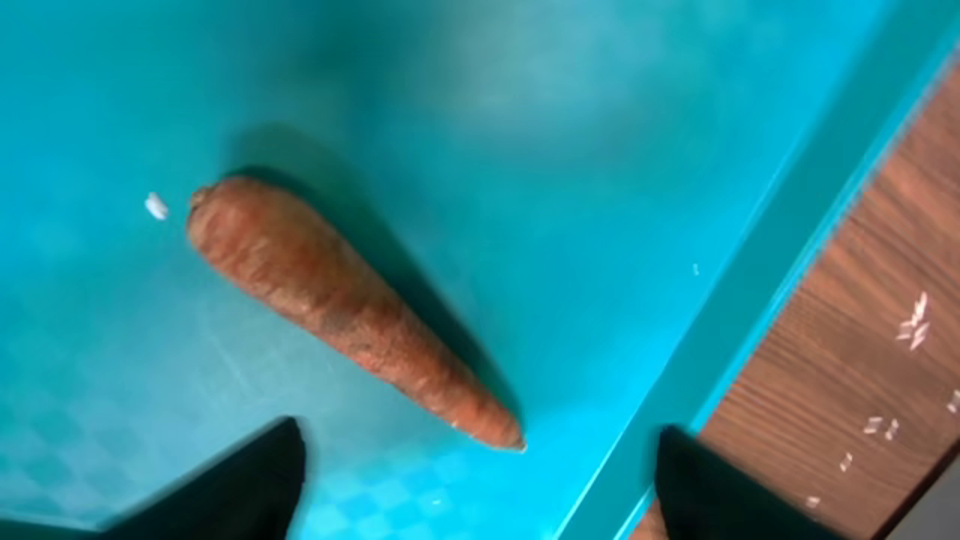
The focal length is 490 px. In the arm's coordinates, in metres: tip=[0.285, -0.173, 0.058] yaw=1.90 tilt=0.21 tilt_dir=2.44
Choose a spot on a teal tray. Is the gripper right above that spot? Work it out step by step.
Teal tray: at (585, 164)
Where the gripper would land: (443, 309)
Gap right in the picture ≈ 0.042 m
Gap up in the picture ≈ 0.045 m
Picture right, in the arm's axes = (cos(yaw), sin(yaw)) = (cos(1.90), sin(1.90)) = (-0.323, 0.946)
Picture up, in the arm's axes = (-sin(yaw), cos(yaw)) = (-0.946, -0.323)
Move = gap right × picture right + gap up × picture up = 0.042 × (-0.323, 0.946) + 0.045 × (-0.946, -0.323) = (-0.056, 0.025) m
Goal = tip + move = (0.285, -0.173) + (-0.056, 0.025) = (0.229, -0.148) m
Length of the move = √((-0.056)² + 0.025²) = 0.061 m
Lined up (within 0.02 m)? 0.061 ≥ 0.02, so no
